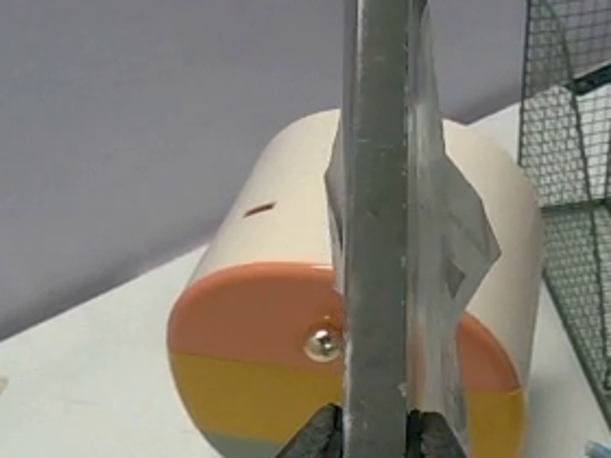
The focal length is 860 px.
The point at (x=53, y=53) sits 0.742 m from the camera.
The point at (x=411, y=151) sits 0.137 m from the camera.
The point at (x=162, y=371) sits 0.770 m from the camera.
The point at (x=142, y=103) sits 0.804 m from the camera.
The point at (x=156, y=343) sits 0.798 m from the camera.
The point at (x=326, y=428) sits 0.128 m from the camera.
